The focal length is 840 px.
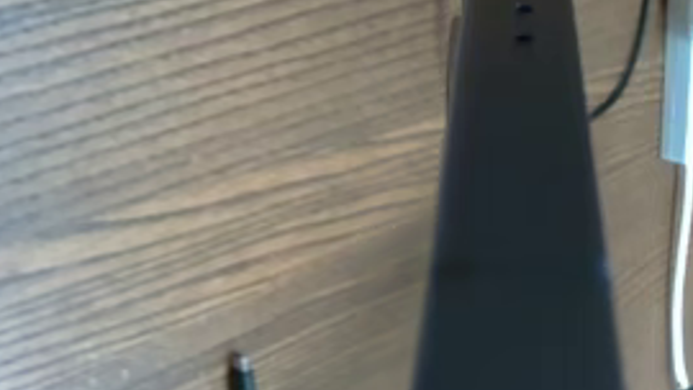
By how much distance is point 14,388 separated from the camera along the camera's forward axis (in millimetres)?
334

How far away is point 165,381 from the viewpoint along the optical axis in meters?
0.37

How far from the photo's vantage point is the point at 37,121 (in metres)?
0.31

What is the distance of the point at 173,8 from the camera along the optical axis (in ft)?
1.09

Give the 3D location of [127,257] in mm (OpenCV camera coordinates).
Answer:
(-81, 23, 348)

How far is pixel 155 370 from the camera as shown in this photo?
370 millimetres

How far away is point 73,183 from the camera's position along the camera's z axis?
32.6 centimetres

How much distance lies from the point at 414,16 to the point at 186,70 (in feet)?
0.41

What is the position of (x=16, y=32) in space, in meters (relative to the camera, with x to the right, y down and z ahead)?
(-0.107, -0.055, 0.299)

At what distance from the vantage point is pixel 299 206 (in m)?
0.40

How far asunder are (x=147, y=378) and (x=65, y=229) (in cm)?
7.6

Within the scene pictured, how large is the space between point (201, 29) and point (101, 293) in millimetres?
107

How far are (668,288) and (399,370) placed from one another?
325 millimetres

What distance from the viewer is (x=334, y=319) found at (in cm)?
43.1

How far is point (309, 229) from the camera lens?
1.327ft

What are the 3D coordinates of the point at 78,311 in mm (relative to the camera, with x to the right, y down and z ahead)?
(-96, 42, 341)

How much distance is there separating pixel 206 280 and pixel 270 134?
0.07 meters
